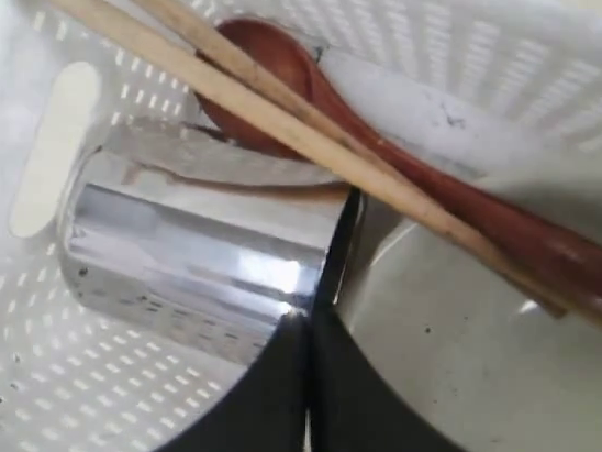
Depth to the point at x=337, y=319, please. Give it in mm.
Approx. 113 mm.
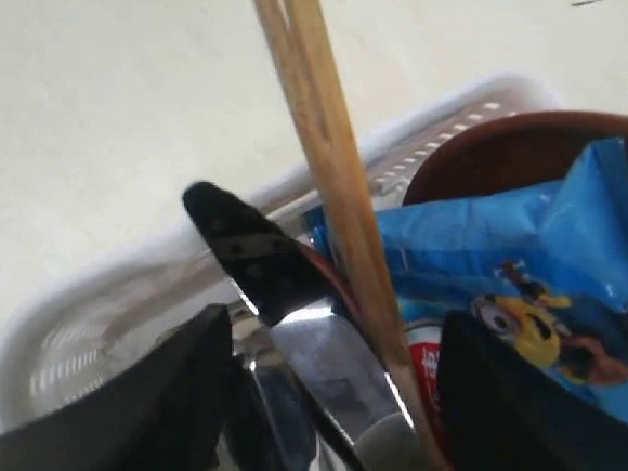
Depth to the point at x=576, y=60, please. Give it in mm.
Approx. 249 mm.
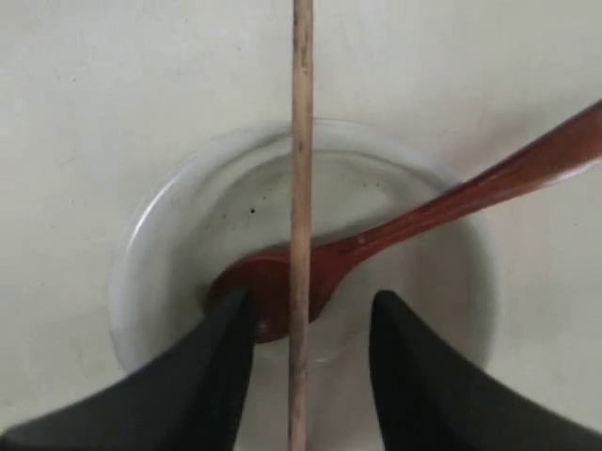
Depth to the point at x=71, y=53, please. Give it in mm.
Approx. 182 mm.
